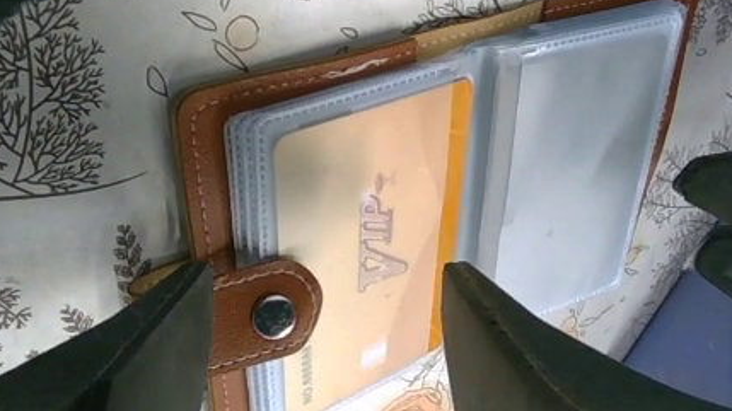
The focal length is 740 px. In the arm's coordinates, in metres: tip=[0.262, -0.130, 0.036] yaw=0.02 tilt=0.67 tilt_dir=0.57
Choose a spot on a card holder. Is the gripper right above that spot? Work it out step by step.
Card holder: at (263, 335)
Where the gripper would land: (293, 232)
Gap right in the image ≈ -0.012 m
Gap up in the image ≈ -0.019 m
Image right, in the arm's axes = (cos(yaw), sin(yaw)) = (cos(0.02), sin(0.02)) = (1.000, 0.020)
Image up, in the arm's axes = (-sin(yaw), cos(yaw)) = (-0.020, 1.000)
Move = gap right · image right + gap up · image up = -0.012 · (1.000, 0.020) + (-0.019) · (-0.020, 1.000) = (-0.012, -0.019) m
Target = tip + move = (0.262, -0.130) + (-0.012, -0.019) = (0.250, -0.149) m
Distance to move = √((-0.012)² + (-0.019)²) = 0.022 m
Lined up (within 0.02 m)? 0.022 ≥ 0.02, so no
